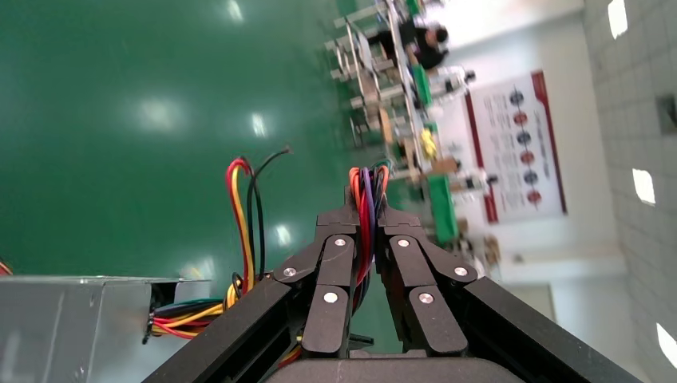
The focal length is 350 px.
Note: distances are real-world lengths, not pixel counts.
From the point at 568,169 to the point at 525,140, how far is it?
0.76 m

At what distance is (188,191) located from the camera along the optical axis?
161.7 centimetres

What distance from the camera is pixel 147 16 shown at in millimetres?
1614

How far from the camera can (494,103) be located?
5533 millimetres

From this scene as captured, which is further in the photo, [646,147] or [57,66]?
[646,147]

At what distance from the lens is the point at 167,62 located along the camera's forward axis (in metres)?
1.66

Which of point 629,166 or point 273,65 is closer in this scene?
point 273,65

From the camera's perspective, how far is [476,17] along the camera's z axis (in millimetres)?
5573

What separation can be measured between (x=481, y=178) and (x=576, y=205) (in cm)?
176.4

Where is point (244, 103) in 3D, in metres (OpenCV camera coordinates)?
(-0.582, -0.559, 2.115)

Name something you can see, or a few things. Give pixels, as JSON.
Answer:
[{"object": "grey case", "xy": [81, 327]}]

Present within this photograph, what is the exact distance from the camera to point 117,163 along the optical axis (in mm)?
1350

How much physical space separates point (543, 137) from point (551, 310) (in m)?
2.77

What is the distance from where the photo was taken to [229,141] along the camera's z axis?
193.5cm

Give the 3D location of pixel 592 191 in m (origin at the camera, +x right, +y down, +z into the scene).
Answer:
(3.847, -0.050, 5.261)

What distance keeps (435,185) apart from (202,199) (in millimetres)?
3585

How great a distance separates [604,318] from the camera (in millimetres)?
5326

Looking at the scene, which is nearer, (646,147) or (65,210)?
(65,210)
